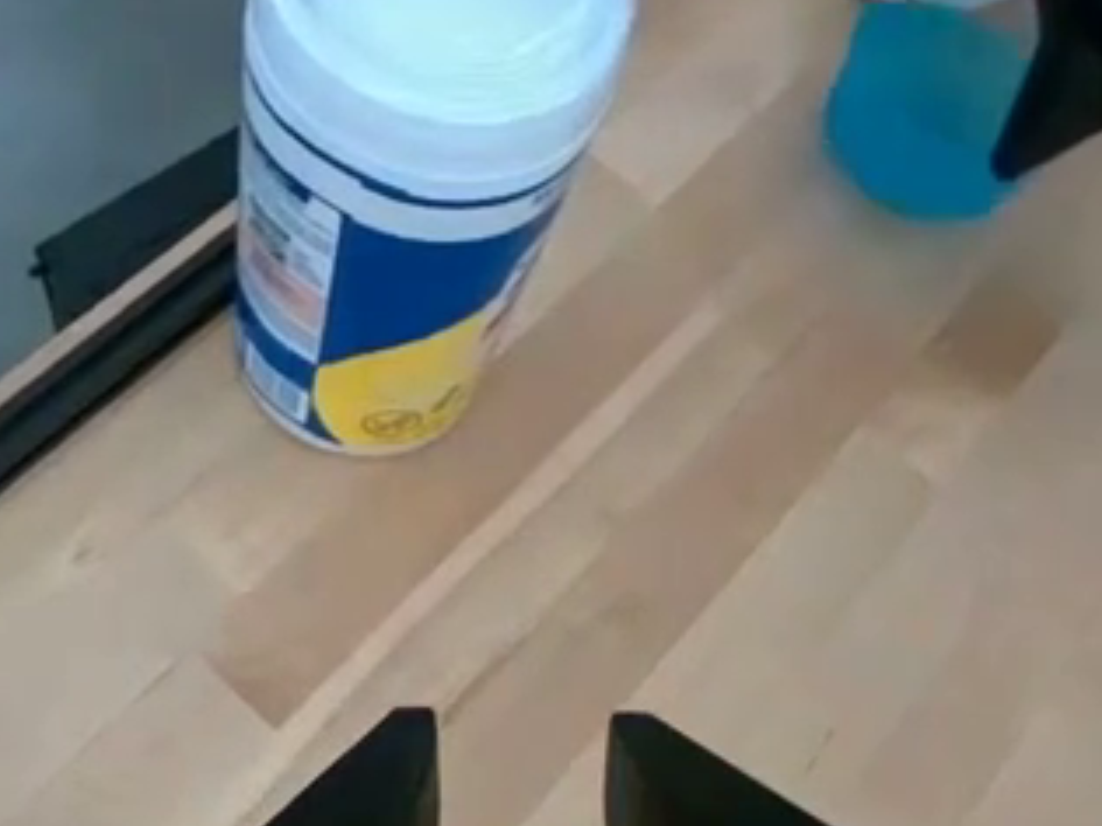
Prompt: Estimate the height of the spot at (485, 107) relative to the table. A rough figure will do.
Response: 208 millimeters

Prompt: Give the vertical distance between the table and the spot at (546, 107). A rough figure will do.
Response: 207 millimeters

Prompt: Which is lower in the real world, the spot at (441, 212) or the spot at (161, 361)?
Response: the spot at (161, 361)

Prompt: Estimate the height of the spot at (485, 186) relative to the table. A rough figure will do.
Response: 186 millimeters

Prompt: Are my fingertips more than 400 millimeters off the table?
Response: no

